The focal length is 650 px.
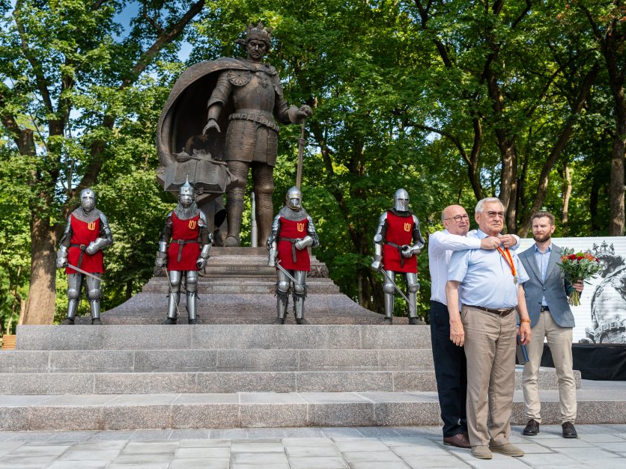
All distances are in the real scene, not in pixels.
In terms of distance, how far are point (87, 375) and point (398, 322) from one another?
5.09m

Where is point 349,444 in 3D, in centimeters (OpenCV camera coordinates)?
(30, 173, 533)

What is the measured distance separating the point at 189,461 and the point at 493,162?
22.9 metres

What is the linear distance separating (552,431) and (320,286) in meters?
5.27

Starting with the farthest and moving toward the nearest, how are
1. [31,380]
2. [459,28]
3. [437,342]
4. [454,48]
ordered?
[454,48]
[459,28]
[31,380]
[437,342]

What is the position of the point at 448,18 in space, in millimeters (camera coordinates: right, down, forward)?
(3760, -5990, 18037)

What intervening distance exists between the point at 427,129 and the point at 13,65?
1315 cm

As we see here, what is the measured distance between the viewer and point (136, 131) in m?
21.1

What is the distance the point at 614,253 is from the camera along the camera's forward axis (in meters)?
13.2

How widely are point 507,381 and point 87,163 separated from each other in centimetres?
1779

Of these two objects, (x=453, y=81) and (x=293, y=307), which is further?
(x=453, y=81)

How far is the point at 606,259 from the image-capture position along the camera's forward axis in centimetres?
1323

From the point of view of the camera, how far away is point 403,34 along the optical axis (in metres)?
22.0

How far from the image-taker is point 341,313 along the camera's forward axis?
33.9ft

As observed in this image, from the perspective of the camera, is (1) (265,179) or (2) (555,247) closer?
(2) (555,247)

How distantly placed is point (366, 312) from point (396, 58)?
1452 cm

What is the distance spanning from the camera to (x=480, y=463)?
184 inches

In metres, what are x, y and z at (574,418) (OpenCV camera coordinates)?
(2.35, 1.65, 5.87)

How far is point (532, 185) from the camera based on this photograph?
90.8 feet

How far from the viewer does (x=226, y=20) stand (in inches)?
850

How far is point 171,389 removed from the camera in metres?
7.21

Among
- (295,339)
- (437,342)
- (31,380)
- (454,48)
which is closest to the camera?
(437,342)

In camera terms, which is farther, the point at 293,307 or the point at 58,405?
the point at 293,307
